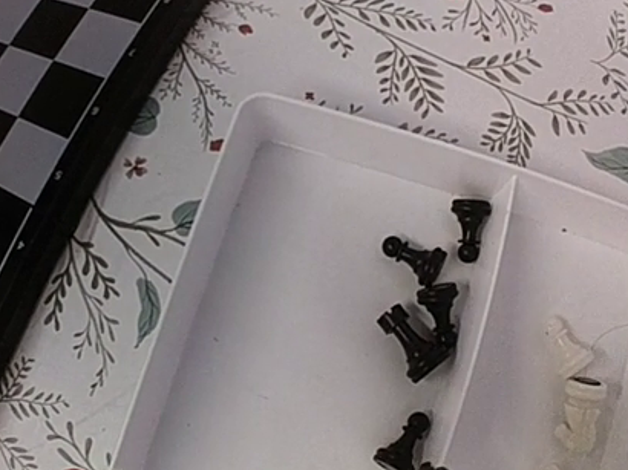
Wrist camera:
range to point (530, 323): 19.5 centimetres
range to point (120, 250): 20.4 centimetres
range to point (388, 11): 23.3 centimetres
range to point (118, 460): 16.4 centimetres
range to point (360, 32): 23.0 centimetres
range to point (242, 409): 18.8 centimetres
